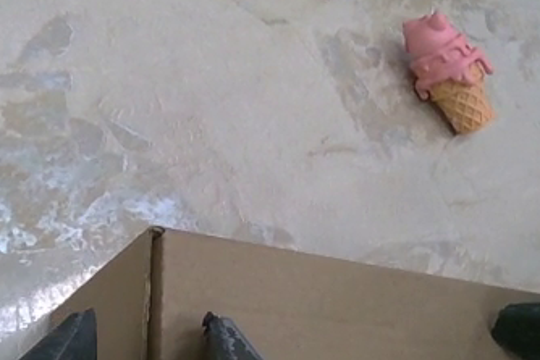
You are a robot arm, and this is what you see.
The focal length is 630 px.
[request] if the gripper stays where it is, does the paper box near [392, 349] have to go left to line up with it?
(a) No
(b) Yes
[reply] (b)
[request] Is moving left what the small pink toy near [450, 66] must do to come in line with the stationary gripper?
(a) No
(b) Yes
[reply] (b)
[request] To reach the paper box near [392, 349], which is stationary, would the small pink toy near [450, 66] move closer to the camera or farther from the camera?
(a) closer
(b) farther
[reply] (a)
